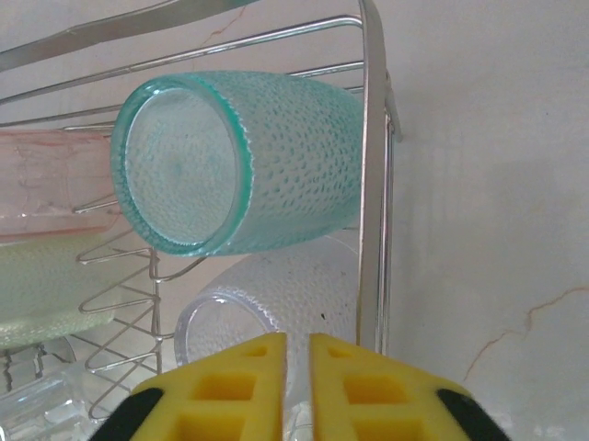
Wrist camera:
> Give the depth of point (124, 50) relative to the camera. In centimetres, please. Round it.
The depth is 30 centimetres.
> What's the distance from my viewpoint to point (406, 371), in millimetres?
Close to 70 millimetres.
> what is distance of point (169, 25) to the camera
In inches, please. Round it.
Close to 11 inches.
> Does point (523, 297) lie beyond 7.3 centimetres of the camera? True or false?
true
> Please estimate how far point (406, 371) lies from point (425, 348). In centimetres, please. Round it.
I'd say 14 centimetres.
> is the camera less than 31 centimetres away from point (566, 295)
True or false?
true
